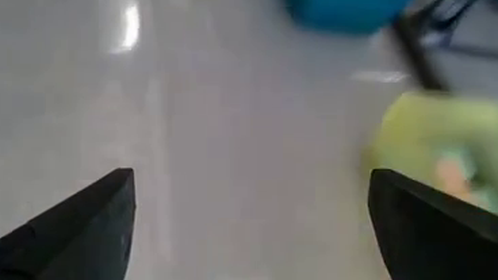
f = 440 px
Prompt: How far above or below the gripper's pointing line does the blue plastic bin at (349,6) sit in the in-hand camera? (in millimetres) Digits only. Count down as positive.
Response: -5

Prompt: Relative to my gripper, is the blue plastic bin on the left or the right?
Response: right

Prompt: What is the depth value of the blue plastic bin? (in millimetres) Digits only.
Response: 458

